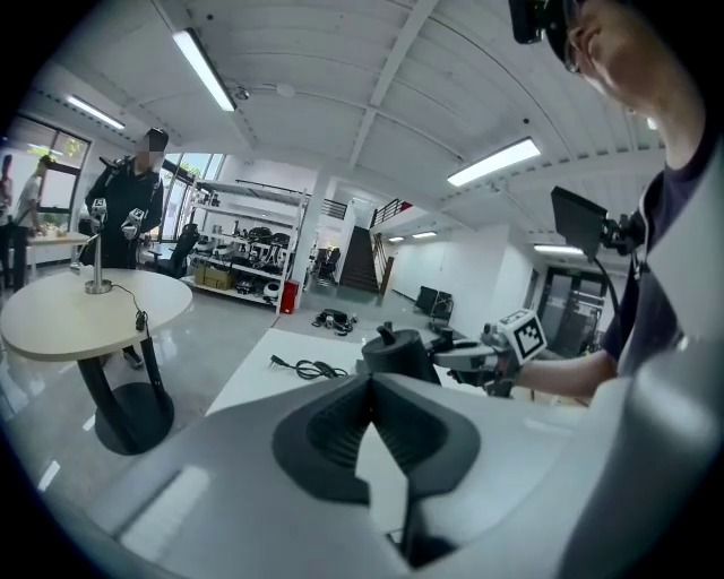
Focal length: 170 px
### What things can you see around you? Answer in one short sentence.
I can see a round table, a loaded shelving rack, a staircase, a cable with a plug, ceiling lights and several people.

### Please estimate how far the spot at pixel (439, 224) lies from the spot at (396, 353).
4.99 m

### From the camera's point of view, which is nearer: the spot at pixel (306, 302) or the spot at pixel (406, 352)?
the spot at pixel (406, 352)

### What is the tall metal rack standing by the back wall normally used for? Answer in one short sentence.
It is used for storing things on its shelves.

### Taking the spot at pixel (235, 212) as the closer one, how much farther is the spot at pixel (428, 243)?
3.17 m

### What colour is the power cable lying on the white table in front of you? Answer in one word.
Black

### Given the spot at (396, 353) and the spot at pixel (503, 252), return the one farther from the camera.
the spot at pixel (503, 252)

